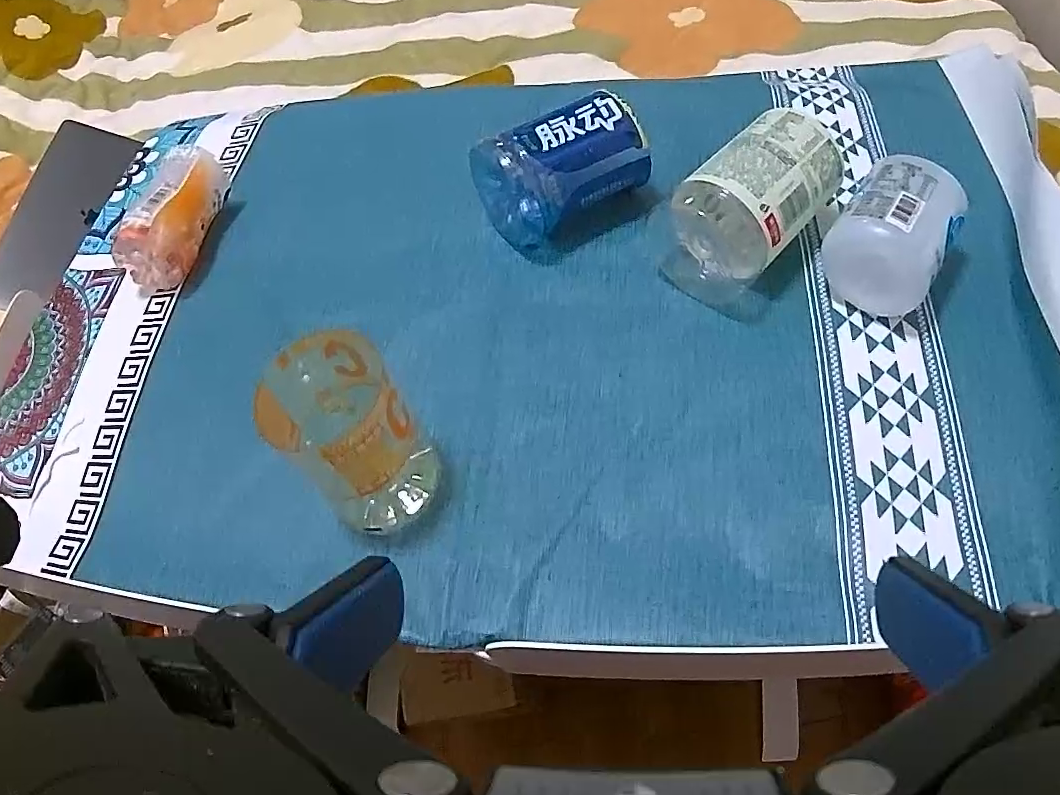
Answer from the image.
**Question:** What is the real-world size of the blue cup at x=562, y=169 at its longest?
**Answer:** About 0.099 metres

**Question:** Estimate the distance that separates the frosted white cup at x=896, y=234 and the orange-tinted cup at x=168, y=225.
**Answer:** About 0.417 metres

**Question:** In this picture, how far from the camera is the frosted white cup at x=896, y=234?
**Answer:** About 0.338 metres

